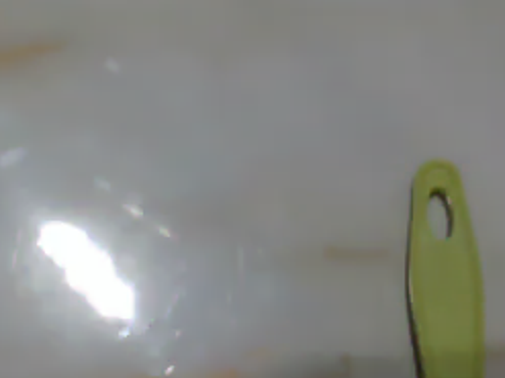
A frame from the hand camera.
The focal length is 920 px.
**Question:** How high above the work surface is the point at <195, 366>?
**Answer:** about 0 centimeters

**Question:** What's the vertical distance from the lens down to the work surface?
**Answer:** about 23 centimeters

